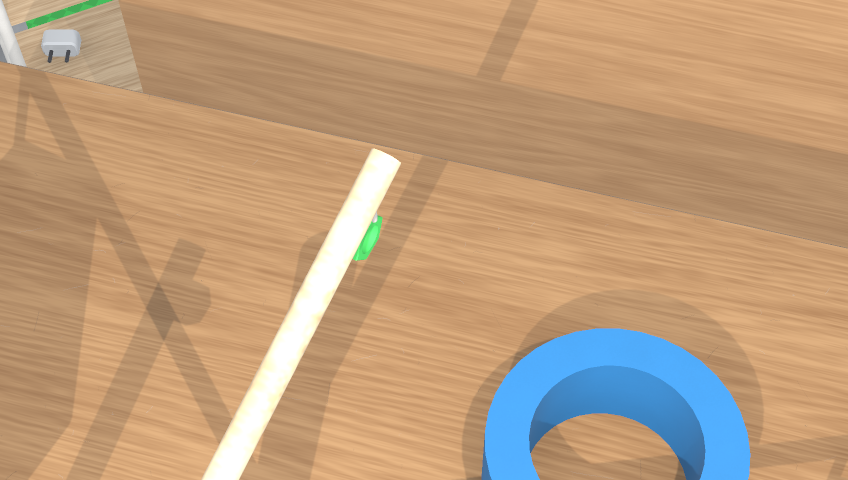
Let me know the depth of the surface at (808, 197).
Approximately 101.1 centimeters.

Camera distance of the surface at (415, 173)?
Approximately 73.9 centimeters.

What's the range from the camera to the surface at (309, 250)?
Approximately 71.3 centimeters.

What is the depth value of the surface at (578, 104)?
Approximately 99.6 centimeters.

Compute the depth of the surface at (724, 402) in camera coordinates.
Approximately 61.1 centimeters.

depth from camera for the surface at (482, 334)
Approximately 68.5 centimeters.

